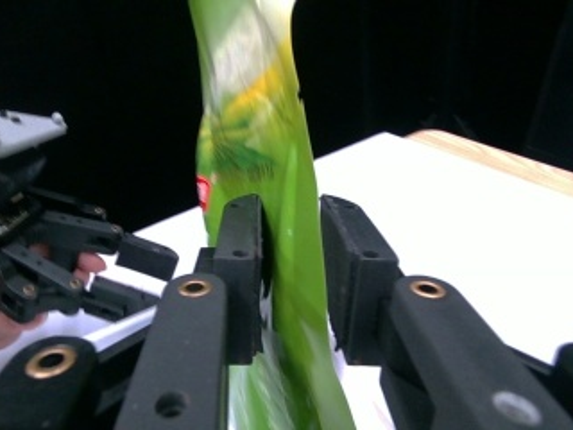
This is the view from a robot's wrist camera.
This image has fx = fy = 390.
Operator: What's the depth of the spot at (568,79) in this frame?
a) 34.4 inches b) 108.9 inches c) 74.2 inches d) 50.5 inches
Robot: d
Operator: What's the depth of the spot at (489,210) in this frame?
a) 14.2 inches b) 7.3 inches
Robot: a
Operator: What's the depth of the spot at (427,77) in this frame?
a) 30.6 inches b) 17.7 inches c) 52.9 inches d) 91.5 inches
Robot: c
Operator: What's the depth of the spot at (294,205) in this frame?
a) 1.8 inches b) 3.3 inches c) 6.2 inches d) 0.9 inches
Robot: b
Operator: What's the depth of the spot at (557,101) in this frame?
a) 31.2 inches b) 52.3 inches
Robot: b
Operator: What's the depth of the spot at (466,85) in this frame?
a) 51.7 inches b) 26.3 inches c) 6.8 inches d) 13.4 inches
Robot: a
